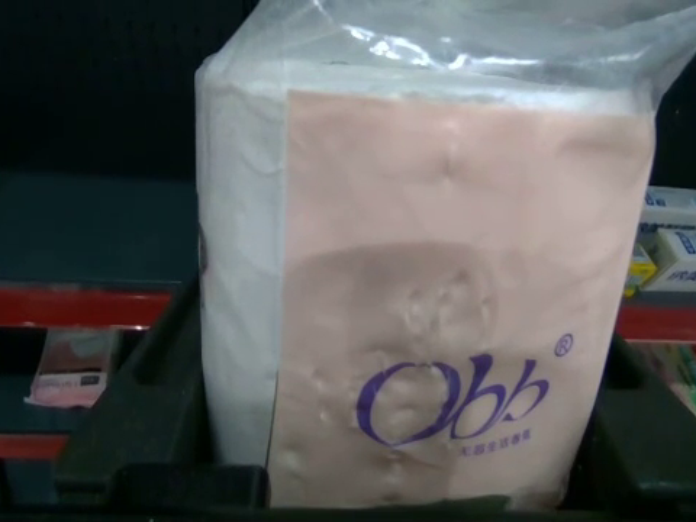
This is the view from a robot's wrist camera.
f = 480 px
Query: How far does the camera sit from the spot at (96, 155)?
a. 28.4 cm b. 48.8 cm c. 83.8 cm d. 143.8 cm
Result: b
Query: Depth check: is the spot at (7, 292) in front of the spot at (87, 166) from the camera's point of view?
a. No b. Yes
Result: b
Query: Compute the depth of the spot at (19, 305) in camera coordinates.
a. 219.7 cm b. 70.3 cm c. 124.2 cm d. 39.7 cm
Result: d
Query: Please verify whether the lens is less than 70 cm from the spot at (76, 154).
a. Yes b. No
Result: a
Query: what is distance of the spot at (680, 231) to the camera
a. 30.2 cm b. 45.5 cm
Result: b
